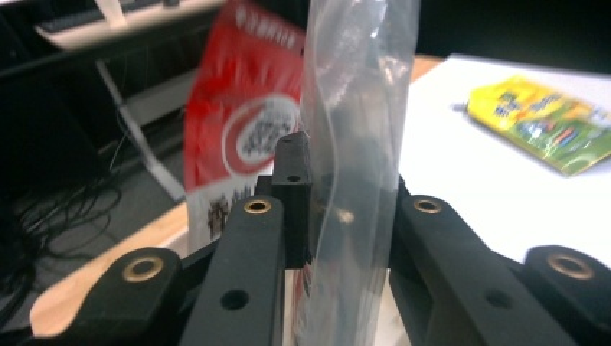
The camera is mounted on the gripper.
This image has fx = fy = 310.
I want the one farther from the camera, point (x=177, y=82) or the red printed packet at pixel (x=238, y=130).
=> Point (x=177, y=82)
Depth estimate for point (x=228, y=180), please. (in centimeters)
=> 20.5 centimeters
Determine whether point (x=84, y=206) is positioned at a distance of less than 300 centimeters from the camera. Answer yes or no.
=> Yes
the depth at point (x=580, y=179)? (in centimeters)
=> 34.7 centimeters
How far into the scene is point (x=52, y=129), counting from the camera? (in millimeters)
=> 1293 millimeters
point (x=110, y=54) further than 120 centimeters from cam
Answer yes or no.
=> No
